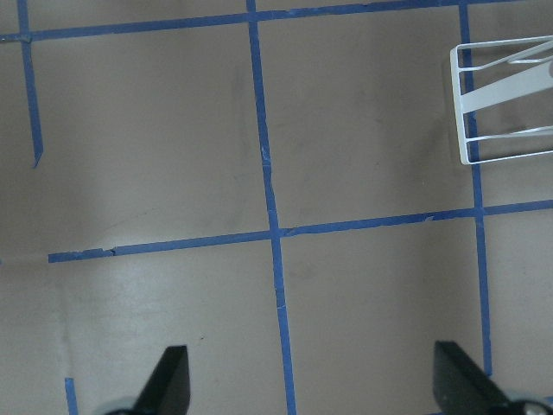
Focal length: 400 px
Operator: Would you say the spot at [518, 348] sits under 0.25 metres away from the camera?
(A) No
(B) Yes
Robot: A
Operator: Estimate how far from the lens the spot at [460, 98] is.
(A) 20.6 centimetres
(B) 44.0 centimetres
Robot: B
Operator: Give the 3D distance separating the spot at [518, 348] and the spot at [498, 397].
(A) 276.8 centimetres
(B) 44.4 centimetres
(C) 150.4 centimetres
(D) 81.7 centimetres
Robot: B
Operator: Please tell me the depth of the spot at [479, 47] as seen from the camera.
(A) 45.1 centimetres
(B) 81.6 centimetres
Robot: A
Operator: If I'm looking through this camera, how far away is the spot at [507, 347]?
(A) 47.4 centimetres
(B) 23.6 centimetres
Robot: A
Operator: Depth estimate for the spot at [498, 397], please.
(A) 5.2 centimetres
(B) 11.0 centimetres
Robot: B
